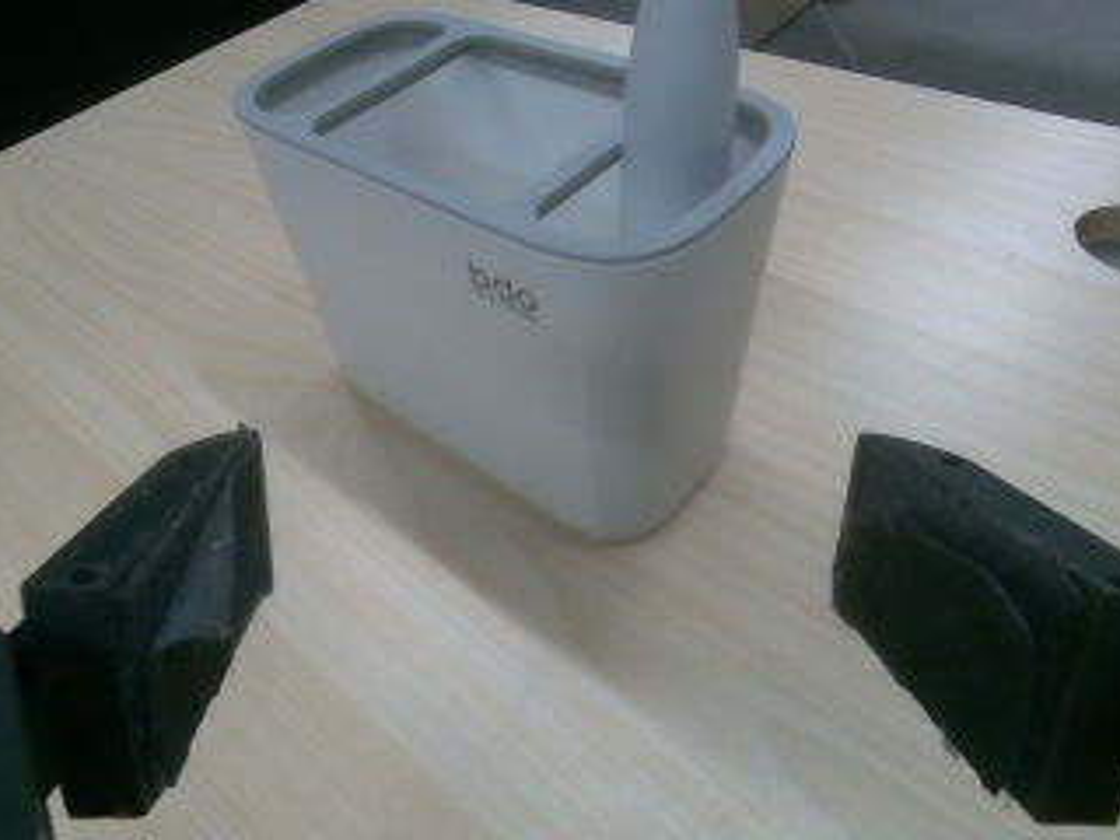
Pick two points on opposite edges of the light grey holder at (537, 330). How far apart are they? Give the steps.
Real size ≈ 14.0 cm
Edge pixels: (282, 215), (748, 332)
Size in the image = √((748 − 282)² + (332 − 215)²) = 480 px
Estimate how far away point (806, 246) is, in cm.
32.1
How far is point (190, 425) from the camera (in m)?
0.295
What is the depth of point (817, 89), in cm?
40.5
